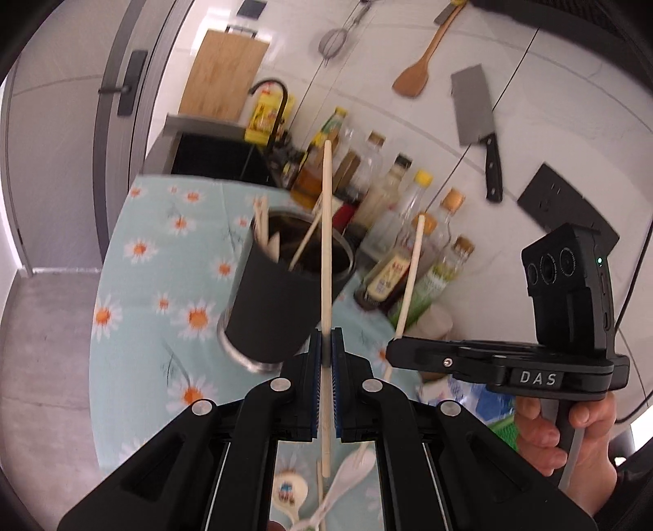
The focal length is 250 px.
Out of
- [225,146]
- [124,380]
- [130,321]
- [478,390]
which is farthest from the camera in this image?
[225,146]

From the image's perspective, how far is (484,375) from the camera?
10.2 centimetres

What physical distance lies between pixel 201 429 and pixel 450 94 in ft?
1.934

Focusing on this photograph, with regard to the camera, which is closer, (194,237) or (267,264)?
(267,264)

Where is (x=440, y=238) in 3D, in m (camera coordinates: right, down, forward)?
(0.183, -0.057, 0.380)

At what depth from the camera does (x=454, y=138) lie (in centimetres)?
38.9

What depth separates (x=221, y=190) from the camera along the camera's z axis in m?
0.530

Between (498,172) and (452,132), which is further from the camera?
(452,132)

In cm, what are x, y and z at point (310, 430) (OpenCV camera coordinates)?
(-0.5, 4.7, 6.5)

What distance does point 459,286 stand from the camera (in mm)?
400

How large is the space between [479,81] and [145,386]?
0.687 metres

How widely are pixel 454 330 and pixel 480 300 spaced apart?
0.239 feet

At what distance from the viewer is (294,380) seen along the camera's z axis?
0.274ft

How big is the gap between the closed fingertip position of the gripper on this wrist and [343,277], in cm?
9.0

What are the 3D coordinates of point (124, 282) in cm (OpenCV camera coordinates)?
(-28.0, 1.2, 26.3)

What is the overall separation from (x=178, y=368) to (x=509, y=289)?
47.2 centimetres

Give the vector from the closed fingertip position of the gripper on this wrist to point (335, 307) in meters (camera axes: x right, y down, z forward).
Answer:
(0.013, 0.023, 0.292)

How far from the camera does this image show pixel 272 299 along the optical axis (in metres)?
0.209

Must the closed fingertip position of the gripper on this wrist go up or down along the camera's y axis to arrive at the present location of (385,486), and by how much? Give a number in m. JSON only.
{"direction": "down", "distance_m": 0.019}

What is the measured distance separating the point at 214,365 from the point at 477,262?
42.1 centimetres

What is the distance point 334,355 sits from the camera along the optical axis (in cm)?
9.8

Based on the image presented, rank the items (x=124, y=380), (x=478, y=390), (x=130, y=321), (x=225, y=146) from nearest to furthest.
(x=124, y=380) < (x=130, y=321) < (x=478, y=390) < (x=225, y=146)

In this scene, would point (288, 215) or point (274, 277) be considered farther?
point (288, 215)

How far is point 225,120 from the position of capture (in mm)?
800

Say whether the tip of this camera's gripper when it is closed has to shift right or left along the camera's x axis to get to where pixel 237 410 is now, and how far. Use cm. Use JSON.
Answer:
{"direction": "left", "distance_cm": 2.9}

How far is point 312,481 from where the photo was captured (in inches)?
8.04

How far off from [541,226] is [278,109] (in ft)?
3.069
